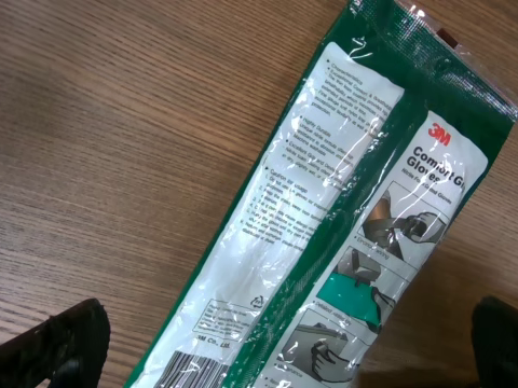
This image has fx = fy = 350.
Query: Which way does the packet at column 387, row 139 slide in the picture if it's pulled away from the barcode, left or right?
Result: Right.
Query: If the barcode tows the packet at column 387, row 139 behind it, which way is the pair heading in the image, right or left?
Result: Left.
